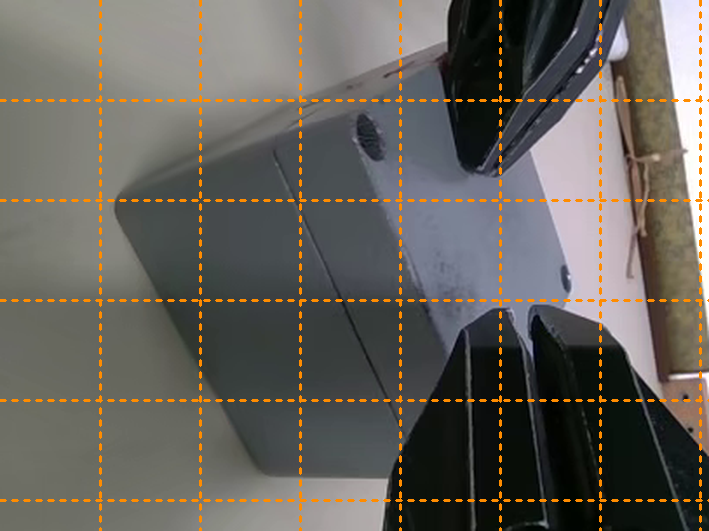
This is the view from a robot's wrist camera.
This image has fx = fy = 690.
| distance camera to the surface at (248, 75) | 177 millimeters. |
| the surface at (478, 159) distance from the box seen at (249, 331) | 55 millimeters. |
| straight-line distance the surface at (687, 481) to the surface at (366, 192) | 64 millimeters. |
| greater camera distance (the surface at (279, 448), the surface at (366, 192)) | The surface at (279, 448). |
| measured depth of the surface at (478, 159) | 134 millimeters. |
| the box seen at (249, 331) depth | 132 millimeters. |
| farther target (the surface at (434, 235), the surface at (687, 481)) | The surface at (434, 235). |
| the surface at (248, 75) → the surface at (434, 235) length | 83 millimeters. |
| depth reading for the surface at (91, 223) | 131 millimeters. |
